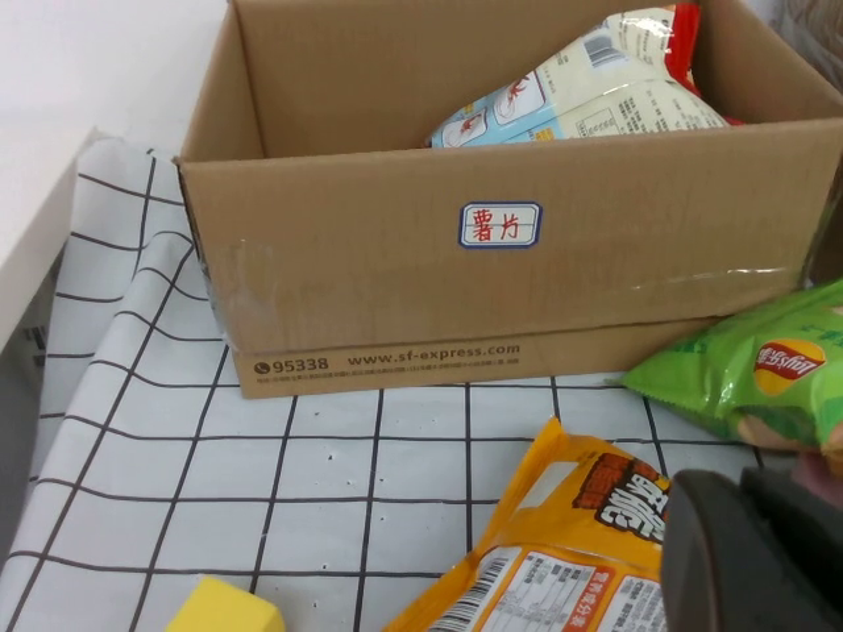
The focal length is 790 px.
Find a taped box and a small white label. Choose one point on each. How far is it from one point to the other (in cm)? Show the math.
Taped box: pixel (356, 275), depth ≈ 39.3 cm
Small white label: pixel (490, 224), depth ≈ 37.8 cm
Difference across the image ≈ 6.9 cm
Depth difference = 39.3 - 37.8 = 1.5 cm
Straight-line distance = sqrt(difference across the image^2 + depth difference^2) = sqrt(6.9^2 + 1.5^2) = 7.1 cm
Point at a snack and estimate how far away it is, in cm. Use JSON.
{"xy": [567, 558], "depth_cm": 28.4}
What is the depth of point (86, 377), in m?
0.44
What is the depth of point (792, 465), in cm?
39.7
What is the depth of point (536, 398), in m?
0.45
